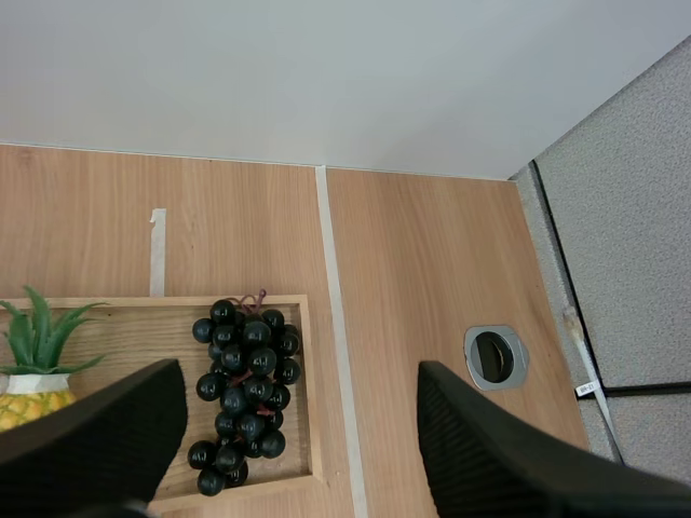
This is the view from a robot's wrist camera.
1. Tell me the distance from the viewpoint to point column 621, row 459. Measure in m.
0.422 metres
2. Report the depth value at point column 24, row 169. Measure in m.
0.370 metres
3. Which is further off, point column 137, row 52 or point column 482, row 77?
Point column 482, row 77
